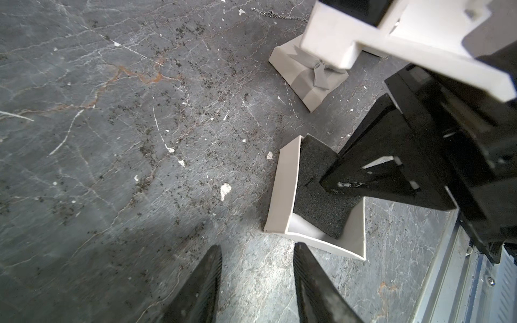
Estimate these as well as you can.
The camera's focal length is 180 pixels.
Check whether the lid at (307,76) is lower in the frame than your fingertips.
No.
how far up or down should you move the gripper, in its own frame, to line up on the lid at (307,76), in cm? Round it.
It's 7 centimeters up in the gripper's frame.
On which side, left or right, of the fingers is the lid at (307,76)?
The lid at (307,76)? right.
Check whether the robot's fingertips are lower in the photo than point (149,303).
No.
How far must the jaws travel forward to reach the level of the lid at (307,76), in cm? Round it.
About 14 centimeters.
